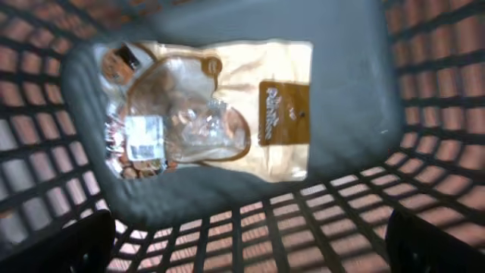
Q: If the brown label @ (283, 97) and the white barcode label @ (144, 126) exchange spots in this image, where does the white barcode label @ (144, 126) sit relative to the brown label @ (283, 97), left or right?
A: right
Q: Wedging a spacer between the white barcode label @ (144, 126) and the brown label @ (283, 97), should it be placed just left or right of the brown label @ (283, 97) in the image?
A: left
